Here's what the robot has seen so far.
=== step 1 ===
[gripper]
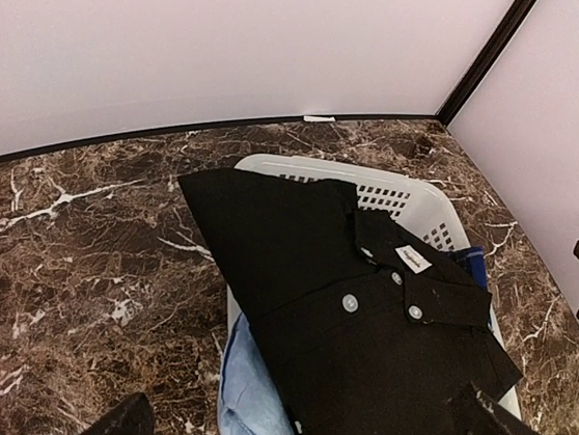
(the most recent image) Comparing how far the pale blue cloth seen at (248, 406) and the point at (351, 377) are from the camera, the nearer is the pale blue cloth seen at (248, 406).
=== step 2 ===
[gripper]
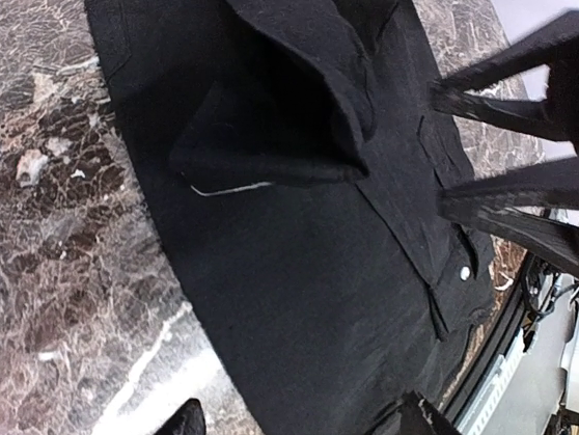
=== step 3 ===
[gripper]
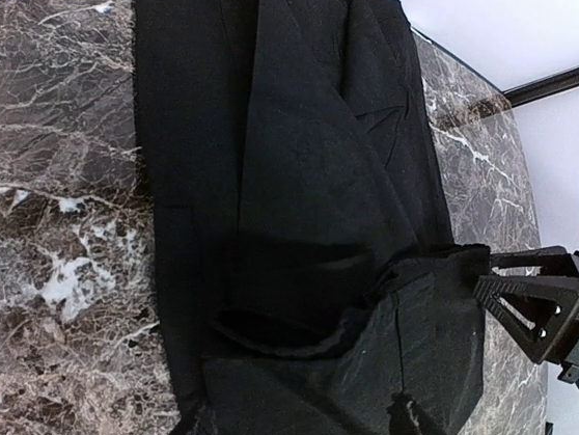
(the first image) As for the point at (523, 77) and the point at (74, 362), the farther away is the point at (523, 77).
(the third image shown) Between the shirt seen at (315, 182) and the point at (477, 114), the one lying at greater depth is the point at (477, 114).
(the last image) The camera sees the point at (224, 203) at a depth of 17.2 centimeters.
